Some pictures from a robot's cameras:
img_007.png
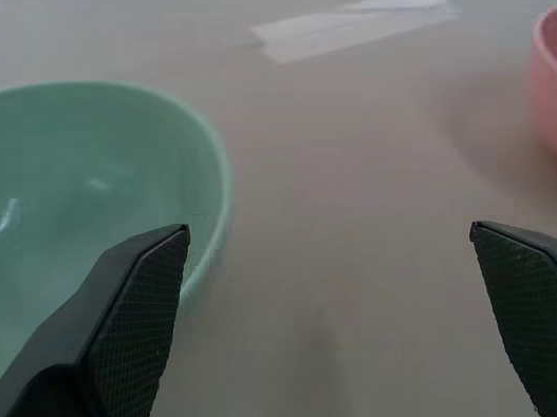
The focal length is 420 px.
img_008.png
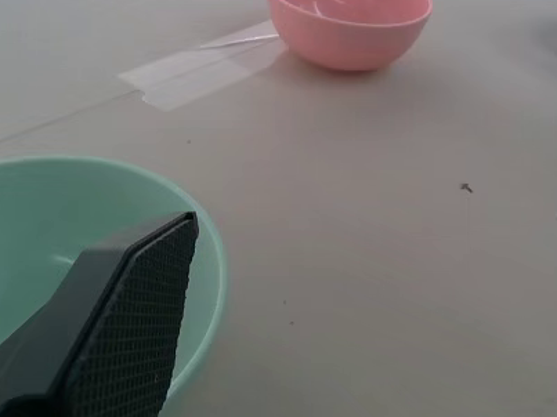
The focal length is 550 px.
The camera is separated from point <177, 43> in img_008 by 434 mm.
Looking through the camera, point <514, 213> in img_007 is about 199 mm away.
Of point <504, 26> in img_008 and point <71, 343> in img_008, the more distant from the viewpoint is point <504, 26> in img_008.
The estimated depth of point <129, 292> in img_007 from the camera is 69 mm.
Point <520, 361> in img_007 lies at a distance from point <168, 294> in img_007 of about 73 mm.
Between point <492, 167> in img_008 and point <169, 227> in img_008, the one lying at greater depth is point <492, 167> in img_008.
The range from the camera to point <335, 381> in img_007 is 152 mm.
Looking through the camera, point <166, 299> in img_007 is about 86 mm away.
